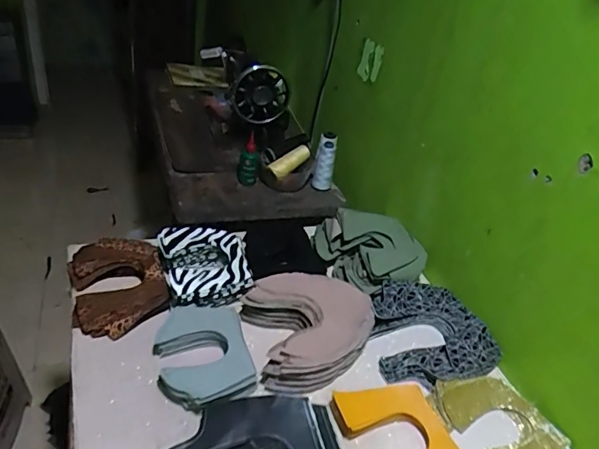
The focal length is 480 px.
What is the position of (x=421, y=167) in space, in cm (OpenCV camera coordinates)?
(22.5, -10.6, 88.2)

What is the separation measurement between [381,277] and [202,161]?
523 millimetres

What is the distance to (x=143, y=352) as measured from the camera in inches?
26.81

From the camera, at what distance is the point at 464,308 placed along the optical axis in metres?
0.781

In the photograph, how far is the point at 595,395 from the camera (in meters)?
0.599

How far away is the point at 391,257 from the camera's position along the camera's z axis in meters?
0.821

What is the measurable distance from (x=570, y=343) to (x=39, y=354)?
5.191 feet

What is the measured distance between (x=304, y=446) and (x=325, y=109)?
2.775ft

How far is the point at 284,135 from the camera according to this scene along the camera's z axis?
112.8 centimetres

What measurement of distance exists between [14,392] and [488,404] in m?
1.188

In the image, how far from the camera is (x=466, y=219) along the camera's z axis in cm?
78.4

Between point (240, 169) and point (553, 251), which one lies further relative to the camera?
point (240, 169)

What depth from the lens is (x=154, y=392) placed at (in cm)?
61.9

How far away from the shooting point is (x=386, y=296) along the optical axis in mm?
781

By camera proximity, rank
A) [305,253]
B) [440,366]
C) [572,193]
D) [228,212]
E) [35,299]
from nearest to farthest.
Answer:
[572,193]
[440,366]
[305,253]
[228,212]
[35,299]

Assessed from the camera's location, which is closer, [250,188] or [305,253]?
[305,253]

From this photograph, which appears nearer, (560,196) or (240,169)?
(560,196)

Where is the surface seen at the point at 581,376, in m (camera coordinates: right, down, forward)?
(0.364, 0.196, 0.618)

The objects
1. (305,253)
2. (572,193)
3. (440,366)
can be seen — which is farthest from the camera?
(305,253)

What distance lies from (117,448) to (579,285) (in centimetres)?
60.2

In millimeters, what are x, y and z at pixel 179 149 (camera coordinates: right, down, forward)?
(-280, -176, 1119)

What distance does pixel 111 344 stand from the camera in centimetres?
68.5

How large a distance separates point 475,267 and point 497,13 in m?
0.386
